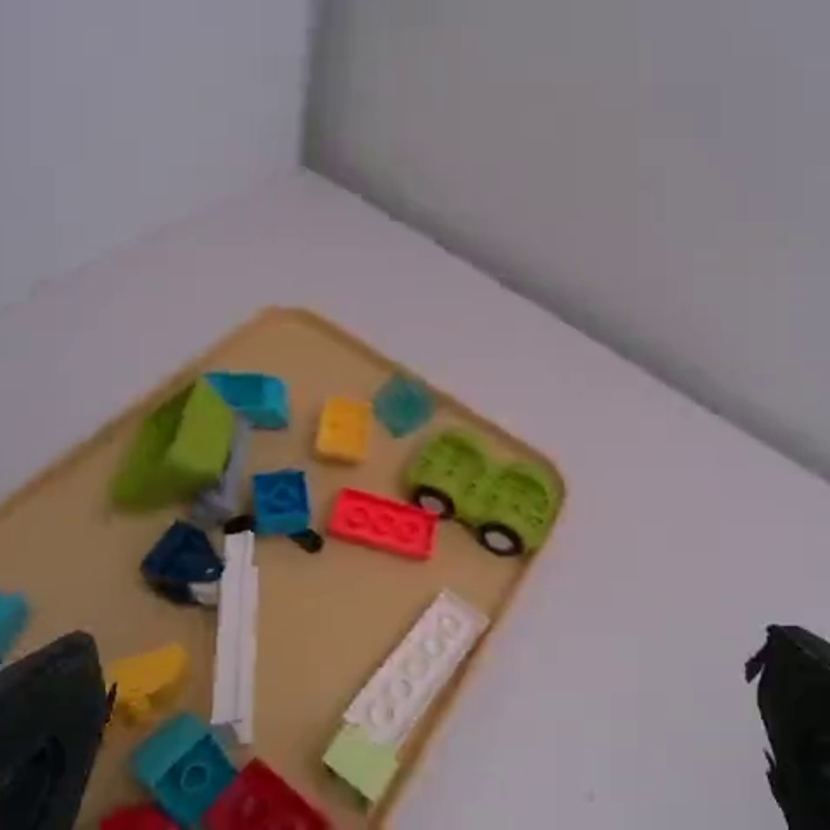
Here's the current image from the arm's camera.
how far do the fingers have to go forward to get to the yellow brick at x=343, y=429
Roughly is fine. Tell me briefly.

Around 328 millimetres to go.

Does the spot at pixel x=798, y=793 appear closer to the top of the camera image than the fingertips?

No.

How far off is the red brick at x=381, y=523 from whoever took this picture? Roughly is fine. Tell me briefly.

Looks like 422 millimetres.

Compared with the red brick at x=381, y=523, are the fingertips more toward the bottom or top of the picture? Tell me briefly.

The fingertips are nearer the bottom of the picture than the red brick at x=381, y=523.

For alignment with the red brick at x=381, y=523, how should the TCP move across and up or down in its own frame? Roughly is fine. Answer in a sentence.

The alignment correction needed for the red brick at x=381, y=523 in the gripper frame is 32 millimetres to the left and 170 millimetres down.

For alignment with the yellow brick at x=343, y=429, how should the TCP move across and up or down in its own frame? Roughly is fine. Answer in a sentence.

You'd move 59 millimetres to the left and 129 millimetres down.

